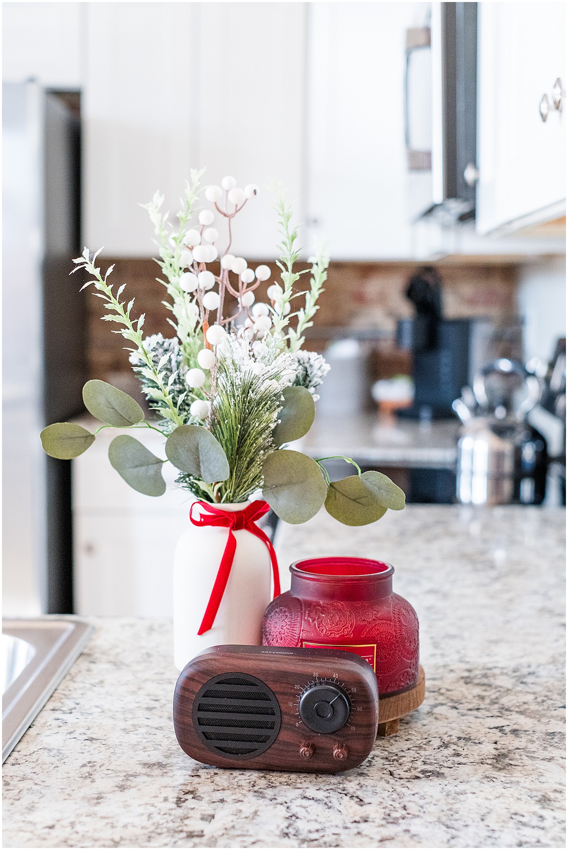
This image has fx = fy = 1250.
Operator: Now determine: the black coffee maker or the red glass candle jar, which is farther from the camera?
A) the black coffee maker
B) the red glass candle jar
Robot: A
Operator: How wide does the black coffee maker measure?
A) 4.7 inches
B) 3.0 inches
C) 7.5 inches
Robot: C
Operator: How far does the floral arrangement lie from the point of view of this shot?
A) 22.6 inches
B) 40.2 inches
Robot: B
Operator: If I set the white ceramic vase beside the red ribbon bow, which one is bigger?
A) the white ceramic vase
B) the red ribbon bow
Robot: A
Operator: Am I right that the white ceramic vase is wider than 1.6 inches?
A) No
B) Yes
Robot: B
